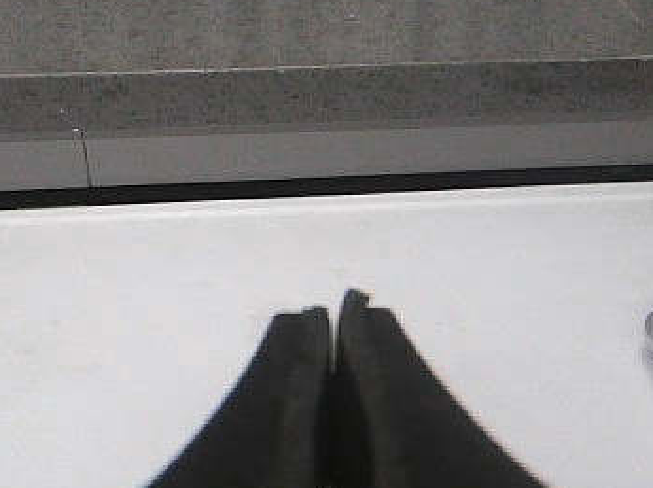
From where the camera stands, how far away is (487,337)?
0.503m

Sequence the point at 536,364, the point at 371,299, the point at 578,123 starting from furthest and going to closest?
1. the point at 578,123
2. the point at 371,299
3. the point at 536,364

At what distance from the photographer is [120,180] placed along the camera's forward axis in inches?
23.73

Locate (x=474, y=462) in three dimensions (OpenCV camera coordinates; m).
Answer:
(0.013, 0.019, 0.083)

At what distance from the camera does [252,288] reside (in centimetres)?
53.8

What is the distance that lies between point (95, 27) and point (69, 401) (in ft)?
0.887

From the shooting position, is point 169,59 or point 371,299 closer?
point 371,299

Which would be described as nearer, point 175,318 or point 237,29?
point 175,318

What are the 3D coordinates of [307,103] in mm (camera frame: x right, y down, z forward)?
(-12, -88, 575)

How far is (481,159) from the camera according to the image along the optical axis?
618 millimetres

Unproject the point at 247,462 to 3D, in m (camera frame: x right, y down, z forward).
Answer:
(-0.007, 0.019, 0.084)

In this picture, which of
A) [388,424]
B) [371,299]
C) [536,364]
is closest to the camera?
[388,424]

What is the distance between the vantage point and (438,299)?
1.738ft

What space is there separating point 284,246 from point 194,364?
111 millimetres

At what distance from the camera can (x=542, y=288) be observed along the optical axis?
21.17 inches

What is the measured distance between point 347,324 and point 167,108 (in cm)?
47.4

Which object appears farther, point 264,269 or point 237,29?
point 237,29

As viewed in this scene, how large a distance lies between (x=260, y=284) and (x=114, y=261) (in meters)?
0.090

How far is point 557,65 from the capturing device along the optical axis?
0.573 m

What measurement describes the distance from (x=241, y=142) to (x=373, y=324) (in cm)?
48.5

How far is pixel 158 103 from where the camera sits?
22.39 inches

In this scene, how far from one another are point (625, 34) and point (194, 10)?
0.967 ft

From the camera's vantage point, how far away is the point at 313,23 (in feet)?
2.044
